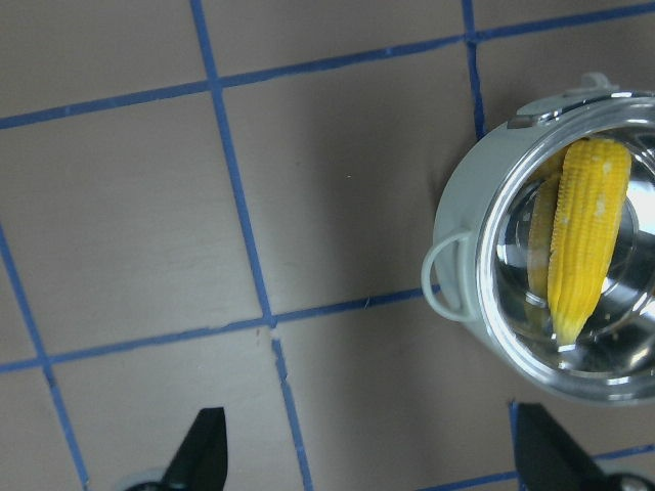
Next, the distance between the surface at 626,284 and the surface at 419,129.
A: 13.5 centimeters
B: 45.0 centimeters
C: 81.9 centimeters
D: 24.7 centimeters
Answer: D
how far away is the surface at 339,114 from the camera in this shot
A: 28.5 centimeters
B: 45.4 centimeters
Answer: B
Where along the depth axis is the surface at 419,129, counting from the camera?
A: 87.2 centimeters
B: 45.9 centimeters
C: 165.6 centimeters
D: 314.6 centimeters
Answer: B
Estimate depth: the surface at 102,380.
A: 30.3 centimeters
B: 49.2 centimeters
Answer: B
